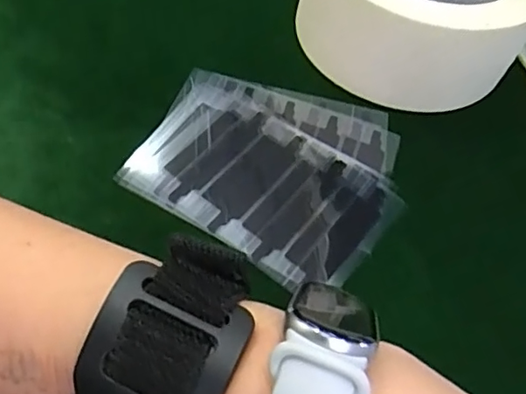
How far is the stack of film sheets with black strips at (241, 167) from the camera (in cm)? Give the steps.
Edge pixels: (175, 97), (386, 230)
Real size ≈ 11.3 cm
Size in the image = sqrt((386 - 175)^2 + (230 - 97)^2) = 249 px
Focal length ≈ 570 px
Depth = focal length * real size / size in the image = 570 * 11.3 / 249 = 25.9 cm
